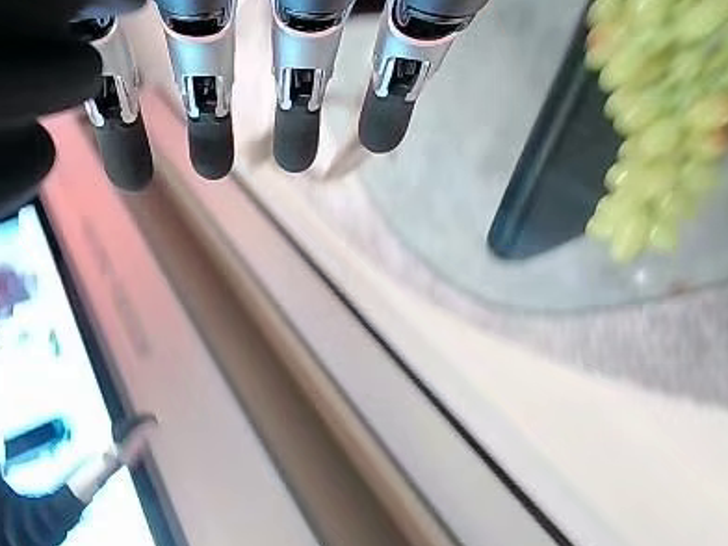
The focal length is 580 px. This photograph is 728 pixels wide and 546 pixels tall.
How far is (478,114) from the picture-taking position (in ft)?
2.180

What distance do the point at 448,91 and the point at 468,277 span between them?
0.230 m

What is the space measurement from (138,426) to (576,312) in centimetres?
45.7

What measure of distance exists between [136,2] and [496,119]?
2.014 feet

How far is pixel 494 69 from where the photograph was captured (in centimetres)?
62.5

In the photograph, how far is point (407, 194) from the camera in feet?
2.678

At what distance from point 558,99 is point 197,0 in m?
0.499

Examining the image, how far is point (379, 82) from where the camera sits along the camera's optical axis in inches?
6.63

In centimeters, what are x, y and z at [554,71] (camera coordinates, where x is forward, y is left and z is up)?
(56.6, -16.2, 17.5)

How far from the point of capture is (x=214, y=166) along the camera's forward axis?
152 millimetres

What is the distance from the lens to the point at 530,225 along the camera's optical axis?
655 mm

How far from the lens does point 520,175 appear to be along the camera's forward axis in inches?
24.50

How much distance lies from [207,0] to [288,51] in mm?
51

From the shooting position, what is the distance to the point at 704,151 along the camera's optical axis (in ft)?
1.572

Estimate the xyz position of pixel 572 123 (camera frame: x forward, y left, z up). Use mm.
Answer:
(561, -176, 128)

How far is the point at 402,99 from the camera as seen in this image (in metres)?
0.175

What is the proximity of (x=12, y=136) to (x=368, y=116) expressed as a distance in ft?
0.465

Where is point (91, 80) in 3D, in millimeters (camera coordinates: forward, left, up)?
(61, 29, 21)
